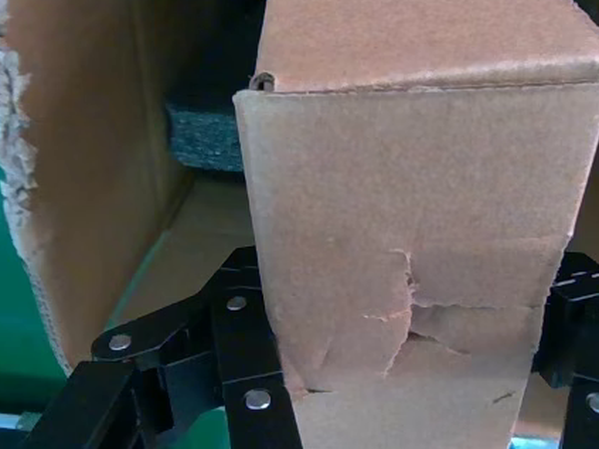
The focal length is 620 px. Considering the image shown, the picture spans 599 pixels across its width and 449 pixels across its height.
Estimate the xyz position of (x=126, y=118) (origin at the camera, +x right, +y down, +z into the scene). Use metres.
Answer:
(-0.097, -0.061, 0.359)

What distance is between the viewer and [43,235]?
28.2 cm

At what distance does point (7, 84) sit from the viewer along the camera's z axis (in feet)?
0.79

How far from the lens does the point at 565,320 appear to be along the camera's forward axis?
0.13 m

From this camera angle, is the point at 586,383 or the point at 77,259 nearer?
the point at 586,383

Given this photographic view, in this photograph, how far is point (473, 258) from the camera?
11.1 centimetres

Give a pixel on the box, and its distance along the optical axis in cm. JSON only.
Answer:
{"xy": [425, 191], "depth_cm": 10.3}

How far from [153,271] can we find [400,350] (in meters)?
0.31

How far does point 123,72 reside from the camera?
34.5cm

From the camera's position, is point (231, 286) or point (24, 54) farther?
point (24, 54)

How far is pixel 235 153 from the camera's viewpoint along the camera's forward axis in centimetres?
40.3

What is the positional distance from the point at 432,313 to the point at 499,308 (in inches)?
0.51

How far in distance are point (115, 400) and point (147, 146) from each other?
31.0cm

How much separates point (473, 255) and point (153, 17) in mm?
319

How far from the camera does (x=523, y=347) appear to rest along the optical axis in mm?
123

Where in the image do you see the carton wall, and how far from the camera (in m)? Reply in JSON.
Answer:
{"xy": [85, 78], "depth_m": 0.303}

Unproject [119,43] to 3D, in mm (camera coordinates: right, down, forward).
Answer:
(-95, -97, 335)

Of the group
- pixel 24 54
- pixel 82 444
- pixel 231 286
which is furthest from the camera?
pixel 24 54

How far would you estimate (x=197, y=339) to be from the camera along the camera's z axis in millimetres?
127
